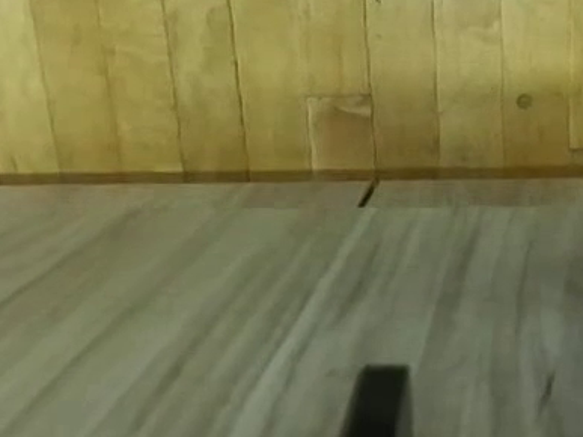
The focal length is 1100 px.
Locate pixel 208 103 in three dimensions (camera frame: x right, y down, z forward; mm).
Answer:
(-64, -93, 934)

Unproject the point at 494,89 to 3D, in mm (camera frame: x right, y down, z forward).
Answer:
(164, -105, 887)

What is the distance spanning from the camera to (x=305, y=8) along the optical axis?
893 mm

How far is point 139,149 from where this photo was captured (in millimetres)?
958

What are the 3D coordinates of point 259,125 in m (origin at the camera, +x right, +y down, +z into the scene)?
(-0.023, -0.075, 0.932)

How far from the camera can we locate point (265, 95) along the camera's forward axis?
92.2cm

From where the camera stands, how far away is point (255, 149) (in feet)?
3.08

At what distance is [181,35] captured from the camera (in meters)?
0.92

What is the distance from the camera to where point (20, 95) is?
960mm

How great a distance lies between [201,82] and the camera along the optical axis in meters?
0.93

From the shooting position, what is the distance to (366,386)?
0.485 ft

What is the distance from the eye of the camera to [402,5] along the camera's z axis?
34.56 inches
